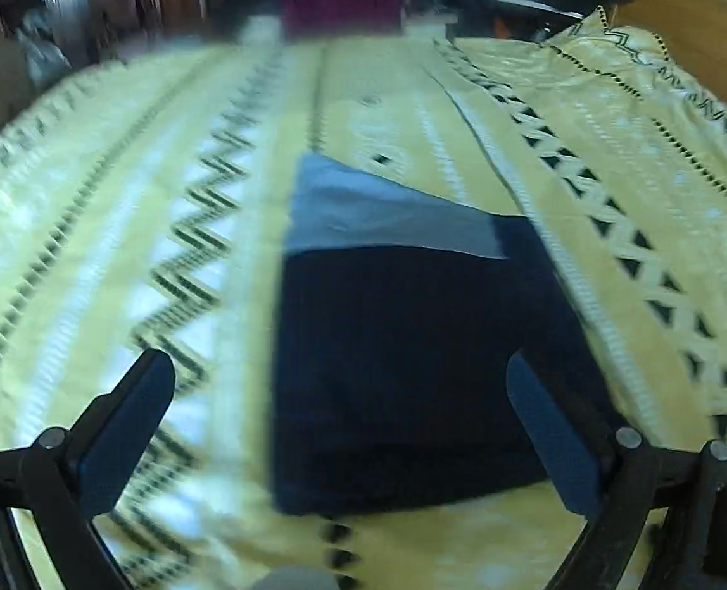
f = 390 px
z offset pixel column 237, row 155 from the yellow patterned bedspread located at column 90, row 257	0.14 m
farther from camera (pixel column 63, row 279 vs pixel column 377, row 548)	pixel column 63, row 279
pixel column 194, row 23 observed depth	1.39 m
